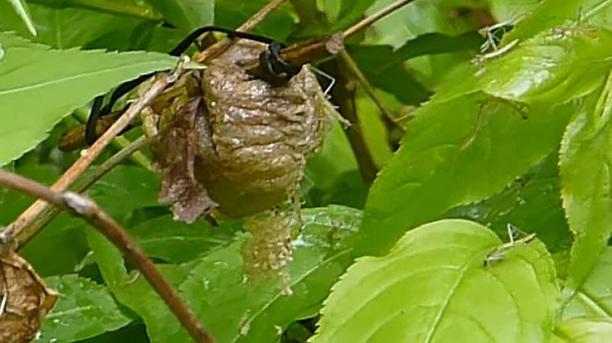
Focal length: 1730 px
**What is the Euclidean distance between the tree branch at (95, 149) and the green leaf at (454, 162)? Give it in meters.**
0.071m.

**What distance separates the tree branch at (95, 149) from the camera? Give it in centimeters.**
29.3cm.

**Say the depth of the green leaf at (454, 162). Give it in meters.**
0.325m.

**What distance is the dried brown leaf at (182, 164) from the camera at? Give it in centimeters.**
30.5cm.

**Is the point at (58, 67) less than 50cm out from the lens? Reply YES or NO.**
YES.

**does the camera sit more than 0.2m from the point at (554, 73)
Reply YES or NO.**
YES.

